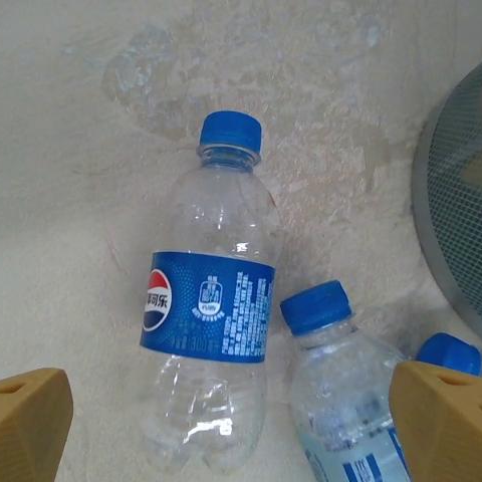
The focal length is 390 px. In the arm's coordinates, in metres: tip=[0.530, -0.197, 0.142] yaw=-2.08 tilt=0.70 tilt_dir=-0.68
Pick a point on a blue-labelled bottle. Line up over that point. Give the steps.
Blue-labelled bottle: pixel (202, 397)
Where the gripper would land: (205, 361)
Error right in the picture ≈ -0.001 m
Error up in the picture ≈ -0.015 m
Picture right, in the arm's axes = (cos(yaw), sin(yaw)) = (cos(-2.08), sin(-2.08)) = (-0.487, -0.873)
Picture up, in the arm's axes = (-sin(yaw), cos(yaw)) = (0.873, -0.487)
Move = error right × picture right + error up × picture up = -0.001 × (-0.487, -0.873) + (-0.015) × (0.873, -0.487) = (-0.013, 0.008) m
New position = tip + move = (0.530, -0.197) + (-0.013, 0.008) = (0.517, -0.189) m
Distance to move = √((-0.013)² + 0.008²) = 0.015 m
Lined up already (within 0.02 m)? 0.015 < 0.02, so yes
